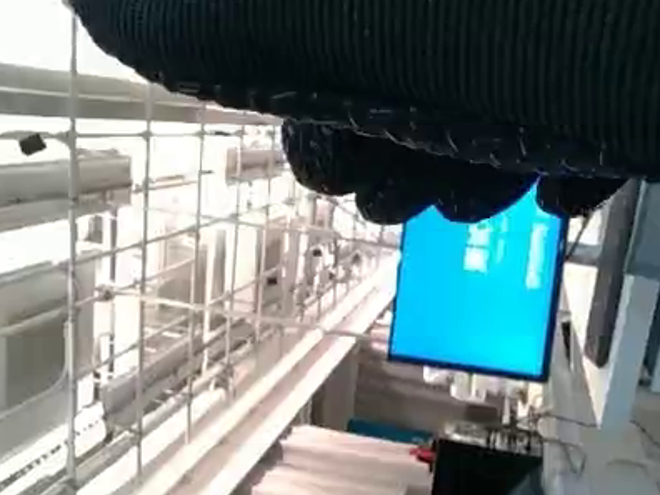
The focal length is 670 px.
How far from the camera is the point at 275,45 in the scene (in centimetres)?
6.9

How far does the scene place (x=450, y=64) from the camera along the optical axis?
0.06m

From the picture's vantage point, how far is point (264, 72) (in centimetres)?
7.2

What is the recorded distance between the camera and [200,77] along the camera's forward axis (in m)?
0.07

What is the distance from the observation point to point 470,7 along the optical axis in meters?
0.06

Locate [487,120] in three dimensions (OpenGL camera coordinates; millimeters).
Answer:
(15, 12, -65)

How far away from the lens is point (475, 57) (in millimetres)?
62

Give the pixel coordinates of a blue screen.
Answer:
(479, 299)

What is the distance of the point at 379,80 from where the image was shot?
66mm

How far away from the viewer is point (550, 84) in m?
0.06

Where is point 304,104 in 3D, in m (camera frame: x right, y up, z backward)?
(-0.003, 0.015, -0.072)
